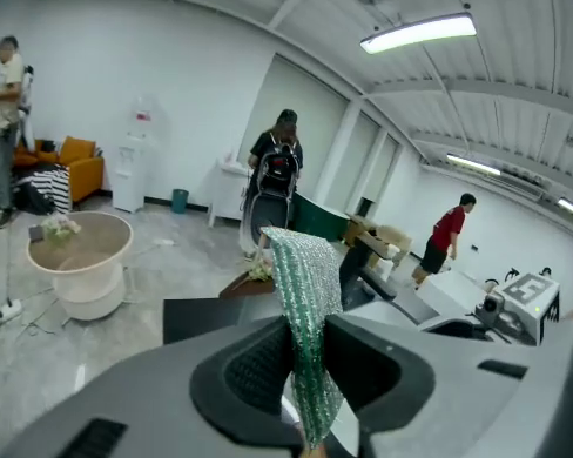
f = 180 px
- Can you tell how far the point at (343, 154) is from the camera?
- 3.18 m
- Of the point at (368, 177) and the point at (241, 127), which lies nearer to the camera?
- the point at (241, 127)
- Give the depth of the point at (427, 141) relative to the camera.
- 2.92 m
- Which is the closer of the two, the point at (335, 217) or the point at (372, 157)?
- the point at (335, 217)
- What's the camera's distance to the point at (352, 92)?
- 2.61 m
